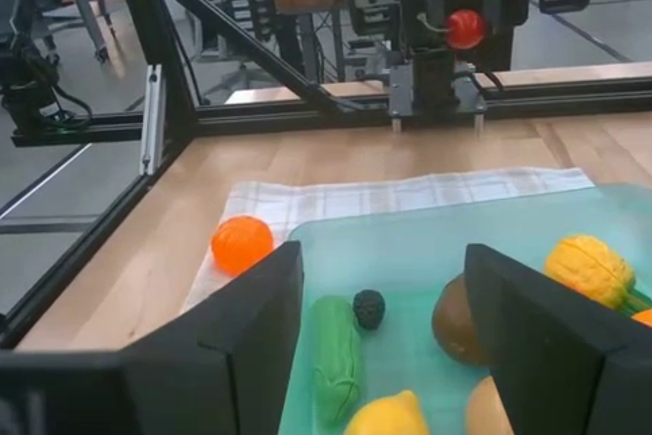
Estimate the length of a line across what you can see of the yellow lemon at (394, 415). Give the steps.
True size ≈ 3.4 cm
Edge pixels: (354, 415), (421, 415)
Apparent size = 421 − 354 = 67 px
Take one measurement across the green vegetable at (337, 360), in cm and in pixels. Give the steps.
True size ≈ 2.9 cm
Edge pixels: (313, 362), (361, 359)
Apparent size = √((361 − 313)² + (362 − 359)²) = 48 px
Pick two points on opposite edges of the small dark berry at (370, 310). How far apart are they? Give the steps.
True size ≈ 2.5 cm
Edge pixels: (364, 291), (376, 327)
Apparent size = √((376 − 364)² + (327 − 291)²) = 38 px
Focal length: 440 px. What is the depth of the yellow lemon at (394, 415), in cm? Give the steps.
Distance from the camera = focal length × true size / apparent size = 440 × 3.4 / 67 = 22.3 cm
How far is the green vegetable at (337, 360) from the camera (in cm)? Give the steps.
Distance from the camera = focal length × true size / apparent size = 440 × 2.9 / 48 = 26.6 cm
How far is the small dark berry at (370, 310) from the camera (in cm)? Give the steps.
Distance from the camera = focal length × true size / apparent size = 440 × 2.5 / 38 = 28.9 cm
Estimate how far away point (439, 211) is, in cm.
31.6
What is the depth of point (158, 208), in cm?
48.5
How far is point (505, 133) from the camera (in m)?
0.547
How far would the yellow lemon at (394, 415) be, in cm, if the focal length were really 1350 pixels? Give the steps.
Distance from the camera = focal length × true size / apparent size = 1350 × 3.4 / 67 = 68.5 cm
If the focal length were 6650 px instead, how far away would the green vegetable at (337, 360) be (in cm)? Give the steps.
Distance from the camera = focal length × true size / apparent size = 6650 × 2.9 / 48 = 401.8 cm
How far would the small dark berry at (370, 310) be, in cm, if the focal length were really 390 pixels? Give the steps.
Distance from the camera = focal length × true size / apparent size = 390 × 2.5 / 38 = 25.7 cm
